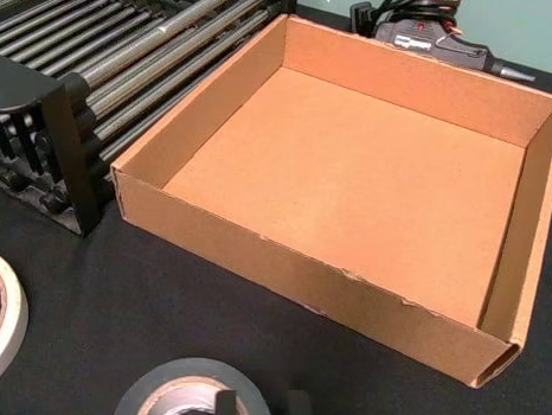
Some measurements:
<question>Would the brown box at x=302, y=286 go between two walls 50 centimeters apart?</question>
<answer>Yes</answer>
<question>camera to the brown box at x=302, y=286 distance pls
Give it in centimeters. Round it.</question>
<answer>That's 22 centimeters.</answer>
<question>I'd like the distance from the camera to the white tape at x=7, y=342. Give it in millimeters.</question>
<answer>About 204 millimeters from the camera.</answer>
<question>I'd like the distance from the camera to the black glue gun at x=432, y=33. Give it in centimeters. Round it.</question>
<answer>That's 35 centimeters.</answer>
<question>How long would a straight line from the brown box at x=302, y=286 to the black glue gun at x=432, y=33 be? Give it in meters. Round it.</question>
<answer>About 0.25 meters, straight-line.</answer>
